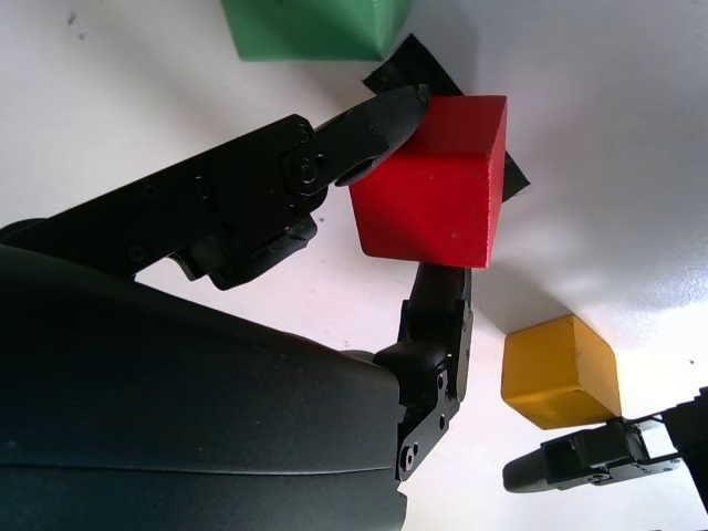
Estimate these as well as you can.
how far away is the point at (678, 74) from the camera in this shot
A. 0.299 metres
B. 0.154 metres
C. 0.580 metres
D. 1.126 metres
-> B.
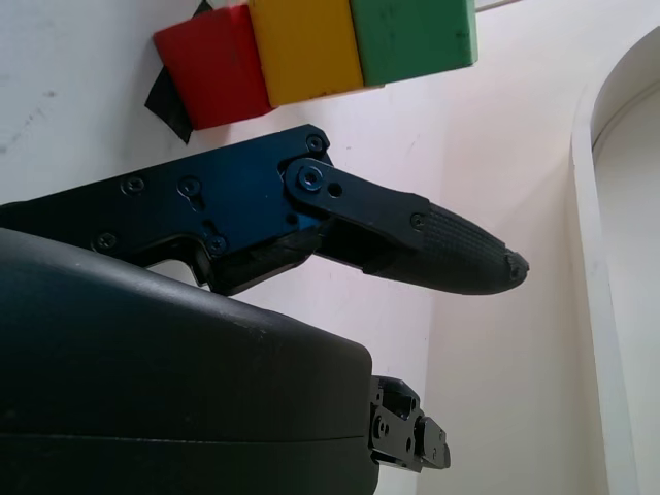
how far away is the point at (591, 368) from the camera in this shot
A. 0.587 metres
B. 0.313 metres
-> A.
